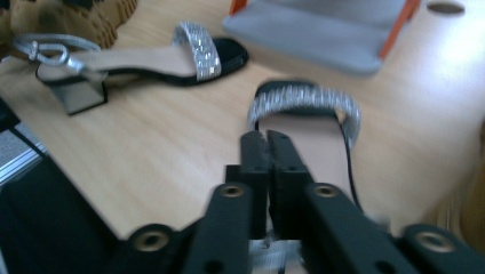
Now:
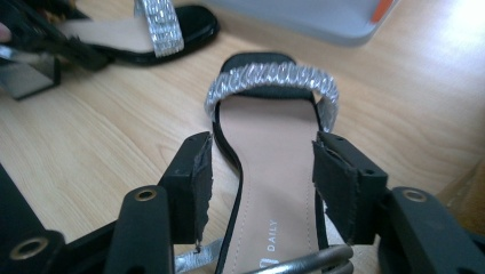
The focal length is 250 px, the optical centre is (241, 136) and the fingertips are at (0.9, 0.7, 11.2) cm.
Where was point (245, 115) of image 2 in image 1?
[281, 130]
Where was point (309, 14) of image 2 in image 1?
[325, 49]
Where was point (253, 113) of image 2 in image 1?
[288, 128]
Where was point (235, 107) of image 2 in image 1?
[272, 123]
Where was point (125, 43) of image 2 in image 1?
[168, 68]
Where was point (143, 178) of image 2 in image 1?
[193, 180]
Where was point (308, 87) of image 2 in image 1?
[338, 106]
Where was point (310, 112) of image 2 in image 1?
[336, 128]
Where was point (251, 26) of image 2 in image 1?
[275, 58]
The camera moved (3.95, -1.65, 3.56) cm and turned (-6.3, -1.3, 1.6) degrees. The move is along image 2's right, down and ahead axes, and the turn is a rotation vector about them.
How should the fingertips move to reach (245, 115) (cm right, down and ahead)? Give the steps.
Same point in image 1: (281, 130)
Lens distortion: small
Corrected for the turn = (281, 130) rotated by (6.3, 1.3, -1.6) degrees = (287, 101)
Disparity in x = 287 - 245 = 42 px
Pixels from centre = 287 - 241 = 46 px
Depth = (focal length * move right - pixels from centre * move ahead) / disparity = (250 * 3.95 - 46 * 3.56) / 42 = (987.5 - 163.76) / 42 = 823.74 / 42 = 19.6 cm
Right of the camera = (x - centre x) * depth / focal length = (245 - 241) * 19.6 / 250 = 0.3 cm
Down from the camera = (y - centre y) * depth / focal length = (115 - 136) * 19.6 / 250 = -1.6 cm
From the fingertips = (right, down, depth) - fingertips = (0.3, -1.6, 19.6) - (0.9, 0.7, 11.2) = (-0.6, -2.3, 8.4) cm
Would closing now pinch that exact spot? no
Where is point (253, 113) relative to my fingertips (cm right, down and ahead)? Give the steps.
Same point in image 1: (288, 128)
Lens distortion: small
Corrected for the turn = (288, 128) rotated by (6.3, 1.3, -1.6) degrees = (294, 99)
Disparity in x = 294 - 253 = 41 px
Pixels from centre = 294 - 241 = 53 px
Depth = (focal length * move right - pixels from centre * move ahead) / disparity = (250 * 3.95 - 53 * 3.56) / 41 = (987.5 - 188.68) / 41 = 798.82 / 41 = 19.5 cm
Right of the camera = (x - centre x) * depth / focal length = (253 - 241) * 19.5 / 250 = 0.9 cm
Down from the camera = (y - centre y) * depth / focal length = (113 - 136) * 19.5 / 250 = -1.8 cm
From the fingertips = (right, down, depth) - fingertips = (0.9, -1.8, 19.5) - (0.9, 0.7, 11.2) = (0.0, -2.5, 8.3) cm
Would closing now pinch that exact spot? no
